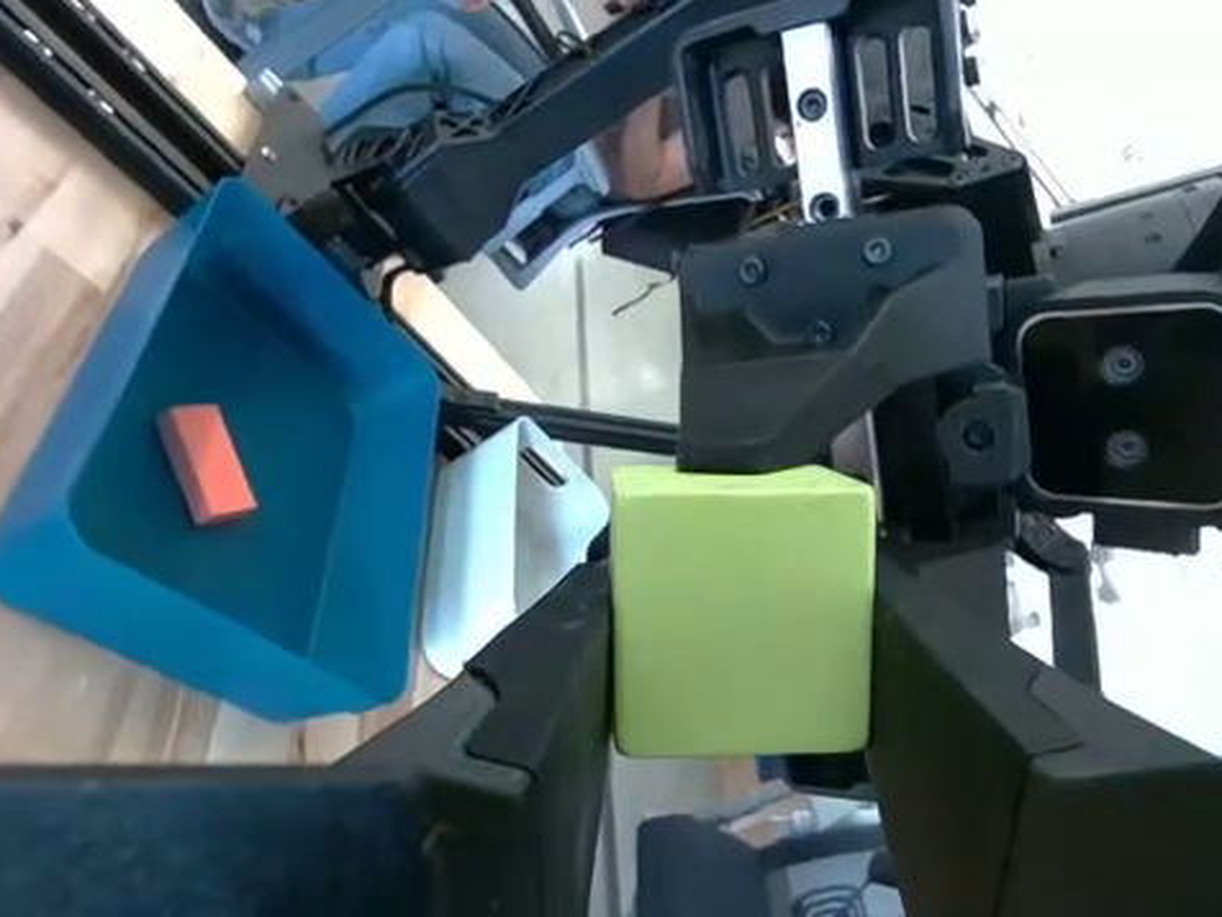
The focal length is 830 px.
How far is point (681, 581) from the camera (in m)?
0.093
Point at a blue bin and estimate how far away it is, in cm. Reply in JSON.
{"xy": [75, 548], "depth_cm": 29.7}
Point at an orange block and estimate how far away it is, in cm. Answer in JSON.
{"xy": [206, 466], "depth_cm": 42.1}
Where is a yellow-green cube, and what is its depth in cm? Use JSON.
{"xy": [740, 610], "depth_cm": 9.4}
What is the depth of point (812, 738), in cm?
9.3
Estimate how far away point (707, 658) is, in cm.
9.3
